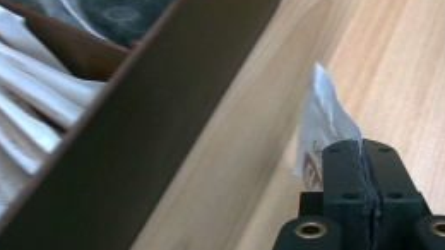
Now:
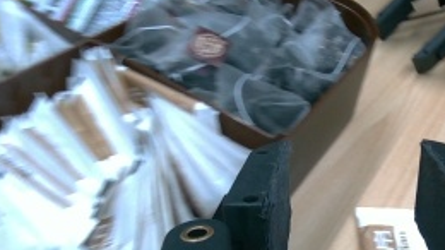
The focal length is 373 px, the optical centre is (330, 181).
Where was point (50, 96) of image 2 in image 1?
out of view
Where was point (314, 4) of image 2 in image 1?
out of view
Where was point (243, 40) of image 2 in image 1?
out of view
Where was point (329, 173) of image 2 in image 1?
[256, 86]
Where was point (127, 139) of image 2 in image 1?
out of view
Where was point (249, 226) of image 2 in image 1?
on the gripper
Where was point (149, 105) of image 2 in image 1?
out of view
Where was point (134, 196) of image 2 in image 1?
out of view
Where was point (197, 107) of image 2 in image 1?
out of view
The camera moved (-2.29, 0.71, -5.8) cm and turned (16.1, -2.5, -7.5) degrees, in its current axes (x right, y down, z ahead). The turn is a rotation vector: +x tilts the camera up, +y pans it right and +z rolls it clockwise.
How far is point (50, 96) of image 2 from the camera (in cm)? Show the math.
Same point in image 1: out of view, so can't triangulate
Depth by eye ≈ 18.4 cm
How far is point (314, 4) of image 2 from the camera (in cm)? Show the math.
Same point in image 1: out of view, so can't triangulate
Depth by eye ≈ 24.2 cm
